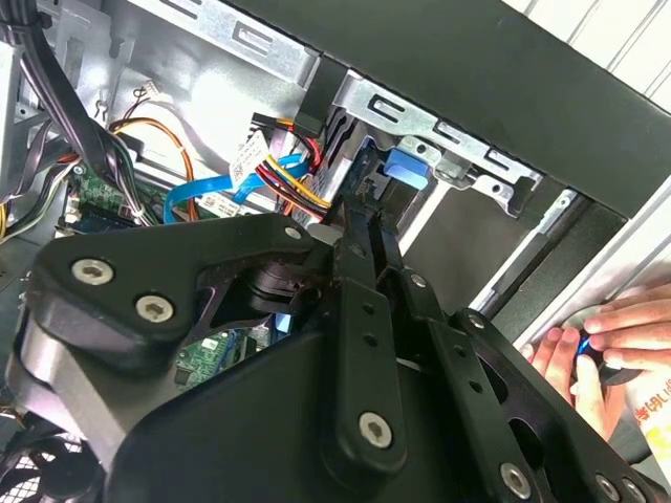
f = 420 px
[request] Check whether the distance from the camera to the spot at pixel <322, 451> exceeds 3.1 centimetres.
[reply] yes
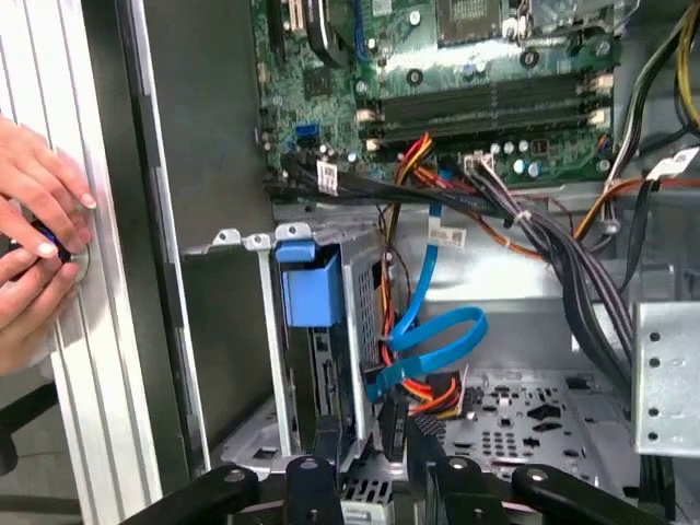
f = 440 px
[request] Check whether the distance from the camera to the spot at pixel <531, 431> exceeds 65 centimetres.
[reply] no
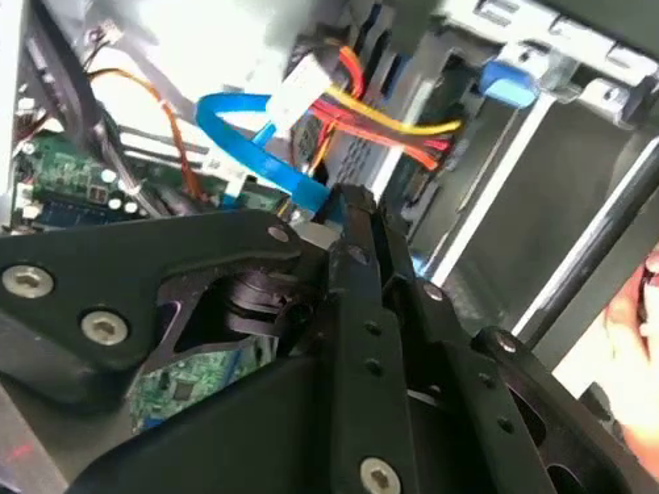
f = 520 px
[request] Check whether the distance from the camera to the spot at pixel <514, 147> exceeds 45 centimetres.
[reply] no
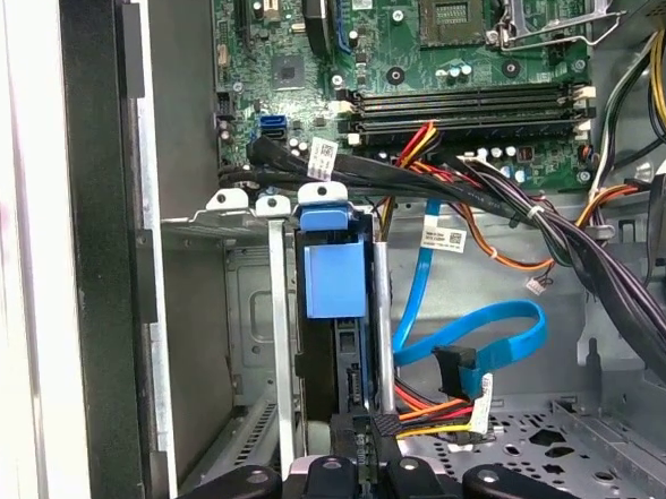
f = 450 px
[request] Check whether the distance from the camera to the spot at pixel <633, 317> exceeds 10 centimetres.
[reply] yes
